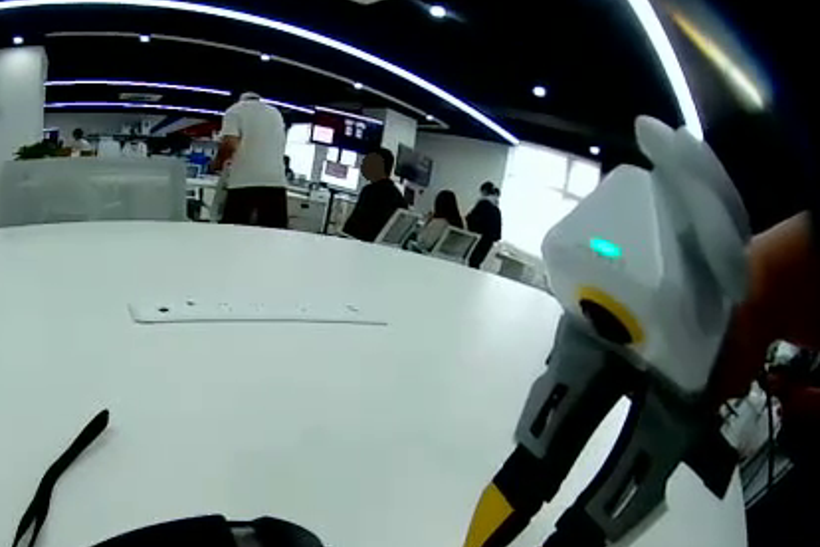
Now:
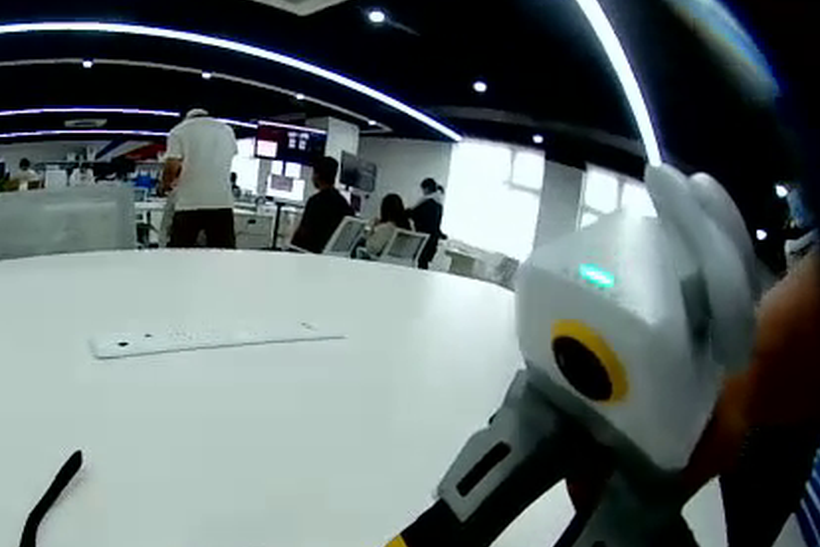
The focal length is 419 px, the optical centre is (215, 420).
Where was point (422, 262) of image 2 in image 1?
[473, 262]
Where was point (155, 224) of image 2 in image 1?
[207, 201]
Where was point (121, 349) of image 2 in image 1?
[161, 315]
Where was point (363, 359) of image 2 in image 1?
[407, 347]
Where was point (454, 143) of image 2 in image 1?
[511, 146]
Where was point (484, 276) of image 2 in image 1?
[532, 282]
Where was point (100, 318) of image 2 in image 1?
[140, 285]
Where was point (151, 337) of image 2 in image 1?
[193, 306]
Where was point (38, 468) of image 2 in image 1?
[63, 424]
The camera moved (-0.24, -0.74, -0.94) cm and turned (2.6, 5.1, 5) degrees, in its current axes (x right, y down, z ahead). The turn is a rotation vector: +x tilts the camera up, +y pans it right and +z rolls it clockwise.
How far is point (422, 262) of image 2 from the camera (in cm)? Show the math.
In image 1: (473, 262)
Lens distortion: too large to triangulate
Depth ≈ 388.6 cm
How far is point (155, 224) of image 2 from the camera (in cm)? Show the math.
In image 1: (207, 201)
Lens distortion: too large to triangulate
Depth ≈ 312.0 cm
